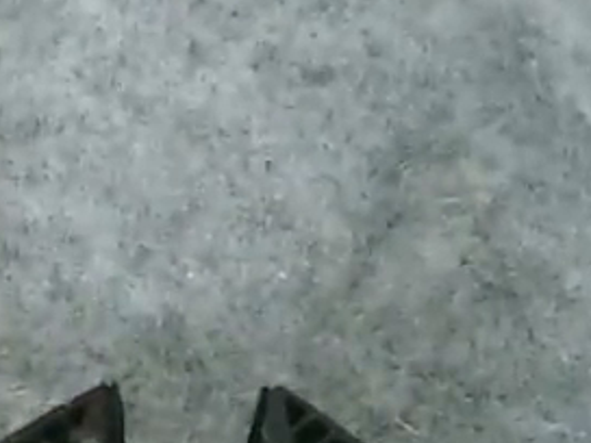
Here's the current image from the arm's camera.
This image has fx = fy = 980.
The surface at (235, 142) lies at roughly 16.9 centimetres from the camera.
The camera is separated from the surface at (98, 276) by 15.7 centimetres.
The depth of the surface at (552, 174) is 18.5 centimetres.
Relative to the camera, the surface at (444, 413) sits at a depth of 16.8 centimetres.
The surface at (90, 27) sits 16.6 centimetres from the camera.
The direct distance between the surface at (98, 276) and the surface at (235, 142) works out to 3.4 centimetres.
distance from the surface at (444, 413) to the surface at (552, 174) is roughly 4.9 centimetres
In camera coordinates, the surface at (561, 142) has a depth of 18.7 centimetres.
